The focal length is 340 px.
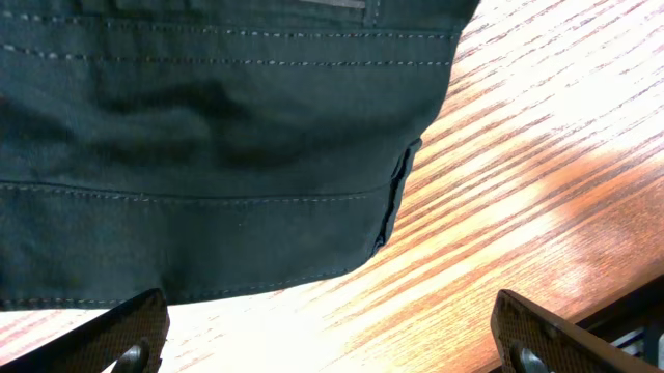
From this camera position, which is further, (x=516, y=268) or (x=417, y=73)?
(x=516, y=268)

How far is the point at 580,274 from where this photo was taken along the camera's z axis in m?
0.200

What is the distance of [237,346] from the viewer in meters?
0.162

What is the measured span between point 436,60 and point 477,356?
0.184 meters

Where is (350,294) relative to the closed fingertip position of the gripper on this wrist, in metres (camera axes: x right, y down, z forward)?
(0.009, 0.019, 0.070)

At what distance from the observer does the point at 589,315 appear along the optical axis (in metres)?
0.220

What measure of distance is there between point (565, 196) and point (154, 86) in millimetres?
191

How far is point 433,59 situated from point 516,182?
0.255ft

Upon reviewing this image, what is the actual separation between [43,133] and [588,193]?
234mm

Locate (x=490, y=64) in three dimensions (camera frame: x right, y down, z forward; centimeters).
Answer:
(6.2, -4.9, 13.3)

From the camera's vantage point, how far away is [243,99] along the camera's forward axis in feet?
0.367

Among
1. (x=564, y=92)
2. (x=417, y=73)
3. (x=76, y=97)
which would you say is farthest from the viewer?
(x=564, y=92)

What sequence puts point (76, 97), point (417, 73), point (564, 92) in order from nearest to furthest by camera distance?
point (76, 97) < point (417, 73) < point (564, 92)

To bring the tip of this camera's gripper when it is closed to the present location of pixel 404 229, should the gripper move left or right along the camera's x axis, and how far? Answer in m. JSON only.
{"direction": "right", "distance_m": 0.034}

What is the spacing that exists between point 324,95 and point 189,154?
2.02 inches

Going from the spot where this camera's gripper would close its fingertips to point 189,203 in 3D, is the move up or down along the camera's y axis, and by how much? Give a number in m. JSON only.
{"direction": "up", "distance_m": 0.028}

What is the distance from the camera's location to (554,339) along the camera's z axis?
0.070 metres

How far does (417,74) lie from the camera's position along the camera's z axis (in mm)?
122

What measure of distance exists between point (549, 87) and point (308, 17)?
10.7 centimetres

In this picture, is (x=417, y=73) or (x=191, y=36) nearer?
(x=191, y=36)

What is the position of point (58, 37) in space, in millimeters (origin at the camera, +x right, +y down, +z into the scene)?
(-76, -42, 93)

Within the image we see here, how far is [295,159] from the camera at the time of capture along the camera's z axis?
12.6 cm

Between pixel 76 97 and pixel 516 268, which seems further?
pixel 516 268

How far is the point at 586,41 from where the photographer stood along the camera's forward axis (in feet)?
0.454

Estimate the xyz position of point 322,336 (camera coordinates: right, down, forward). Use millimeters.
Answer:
(-6, 76, 172)

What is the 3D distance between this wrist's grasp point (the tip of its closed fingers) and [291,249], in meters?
0.048

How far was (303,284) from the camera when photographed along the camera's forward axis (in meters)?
0.152
